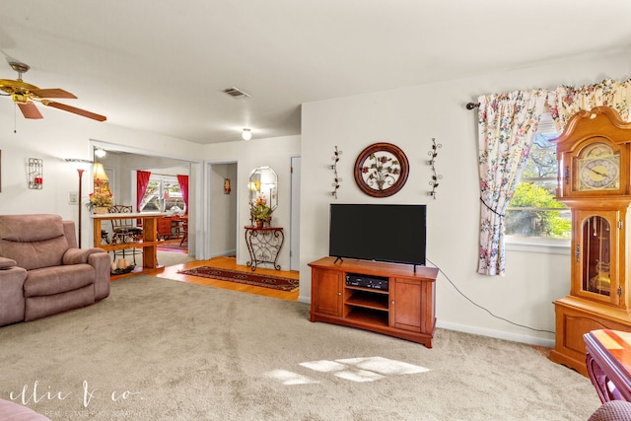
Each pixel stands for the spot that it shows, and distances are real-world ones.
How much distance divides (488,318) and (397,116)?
7.18ft

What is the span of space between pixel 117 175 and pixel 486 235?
29.0 ft

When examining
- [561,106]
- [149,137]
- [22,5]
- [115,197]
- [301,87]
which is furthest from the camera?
[115,197]

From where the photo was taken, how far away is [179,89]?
126 inches

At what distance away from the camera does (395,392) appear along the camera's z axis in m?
1.90

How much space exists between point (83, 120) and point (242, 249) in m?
3.23

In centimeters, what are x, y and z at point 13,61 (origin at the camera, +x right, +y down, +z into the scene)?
(-263, -129, 256)

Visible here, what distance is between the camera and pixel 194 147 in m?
6.01

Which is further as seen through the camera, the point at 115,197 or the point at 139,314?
the point at 115,197

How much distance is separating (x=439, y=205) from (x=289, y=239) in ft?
9.78

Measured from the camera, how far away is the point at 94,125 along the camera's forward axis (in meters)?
4.39

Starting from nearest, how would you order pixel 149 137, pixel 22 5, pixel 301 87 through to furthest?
1. pixel 22 5
2. pixel 301 87
3. pixel 149 137

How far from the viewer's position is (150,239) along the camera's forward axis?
17.4ft

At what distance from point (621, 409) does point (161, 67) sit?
3.35 m

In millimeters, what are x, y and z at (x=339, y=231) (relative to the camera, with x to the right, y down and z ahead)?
(252, 216, 3078)

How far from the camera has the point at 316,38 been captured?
2.24 m

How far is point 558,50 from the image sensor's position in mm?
2369

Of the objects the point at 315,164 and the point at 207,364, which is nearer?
the point at 207,364

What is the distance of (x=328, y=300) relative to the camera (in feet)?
9.70

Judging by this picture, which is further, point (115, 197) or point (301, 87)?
point (115, 197)

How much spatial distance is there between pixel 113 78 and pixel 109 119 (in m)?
1.77

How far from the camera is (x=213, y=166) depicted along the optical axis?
6348mm

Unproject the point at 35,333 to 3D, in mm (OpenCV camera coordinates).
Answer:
(-2538, 1115, 2668)
